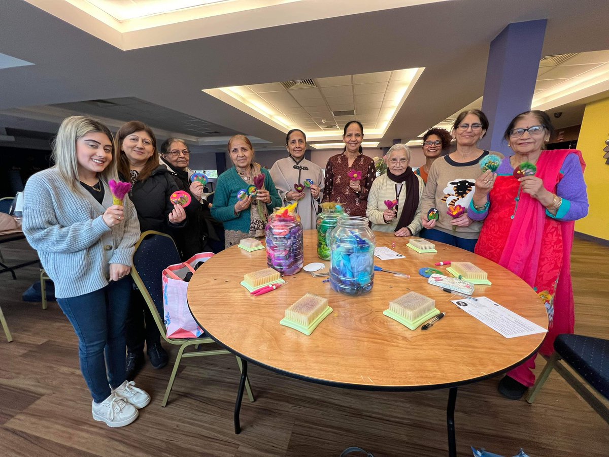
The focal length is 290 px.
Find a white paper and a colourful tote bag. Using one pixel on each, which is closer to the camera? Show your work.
White paper: pixel (498, 317), depth ~ 80.5 cm
Colourful tote bag: pixel (178, 298), depth ~ 110.3 cm
Depths: 80.5 < 110.3
Answer: white paper
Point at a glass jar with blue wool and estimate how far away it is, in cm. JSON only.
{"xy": [352, 256], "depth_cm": 89.1}
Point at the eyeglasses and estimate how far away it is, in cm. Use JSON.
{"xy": [530, 130], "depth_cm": 119.1}
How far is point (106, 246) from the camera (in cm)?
111.4
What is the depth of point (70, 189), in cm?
103.8
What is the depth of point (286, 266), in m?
1.080
